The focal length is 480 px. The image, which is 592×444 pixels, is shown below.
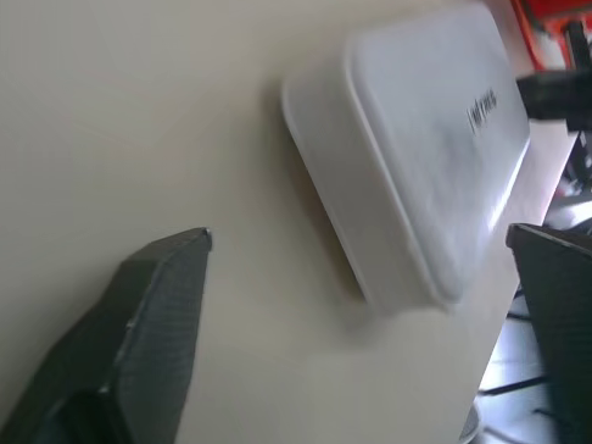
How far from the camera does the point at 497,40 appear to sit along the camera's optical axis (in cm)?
22.0

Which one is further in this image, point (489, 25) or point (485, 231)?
point (489, 25)

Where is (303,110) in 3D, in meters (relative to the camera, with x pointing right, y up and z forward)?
(0.002, 0.027, 0.116)

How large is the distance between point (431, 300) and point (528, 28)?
1.253ft

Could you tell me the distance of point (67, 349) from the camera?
0.204 ft

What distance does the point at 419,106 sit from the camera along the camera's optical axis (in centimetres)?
12.6

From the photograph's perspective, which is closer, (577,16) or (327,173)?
(327,173)

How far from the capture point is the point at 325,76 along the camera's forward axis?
10.8 cm

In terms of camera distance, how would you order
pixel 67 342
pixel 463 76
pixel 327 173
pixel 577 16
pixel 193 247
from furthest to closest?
pixel 577 16, pixel 463 76, pixel 327 173, pixel 193 247, pixel 67 342

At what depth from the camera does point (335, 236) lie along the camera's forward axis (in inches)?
5.58

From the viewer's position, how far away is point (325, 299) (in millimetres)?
134

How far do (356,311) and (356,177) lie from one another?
46mm

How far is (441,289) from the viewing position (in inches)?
4.63

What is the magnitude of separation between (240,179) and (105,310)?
5.8 cm

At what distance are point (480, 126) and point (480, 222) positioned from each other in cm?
4.3

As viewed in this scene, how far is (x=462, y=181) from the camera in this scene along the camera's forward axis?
0.140 m

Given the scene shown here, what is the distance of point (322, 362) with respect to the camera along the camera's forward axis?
127 millimetres

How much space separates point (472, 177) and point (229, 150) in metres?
0.076

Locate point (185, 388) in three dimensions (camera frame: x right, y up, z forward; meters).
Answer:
(-0.018, -0.027, 0.080)

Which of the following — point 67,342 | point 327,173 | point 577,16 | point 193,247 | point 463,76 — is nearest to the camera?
point 67,342

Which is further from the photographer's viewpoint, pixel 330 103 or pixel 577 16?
pixel 577 16

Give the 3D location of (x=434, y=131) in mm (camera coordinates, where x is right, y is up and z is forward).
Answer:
(38, 25, 130)

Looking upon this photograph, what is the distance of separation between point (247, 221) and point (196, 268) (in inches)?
1.23
